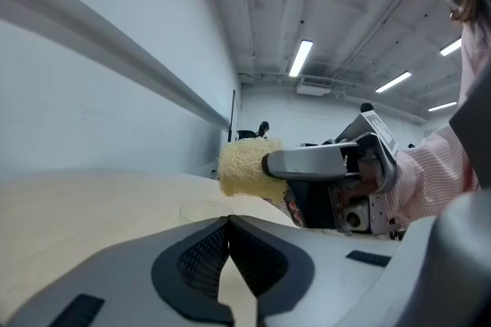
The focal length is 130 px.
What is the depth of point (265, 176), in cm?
13.6
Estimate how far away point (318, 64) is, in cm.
278.0
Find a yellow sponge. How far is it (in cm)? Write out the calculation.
Location: (241, 172)
Endpoints: (253, 138), (253, 195)
Size in pixels = 195 − 138 = 57 px
Real size ≈ 6.6 cm
Distance = focal length × real size / size in pixels = 130 × 6.6 / 57 = 15.1 cm
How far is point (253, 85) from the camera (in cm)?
412.4
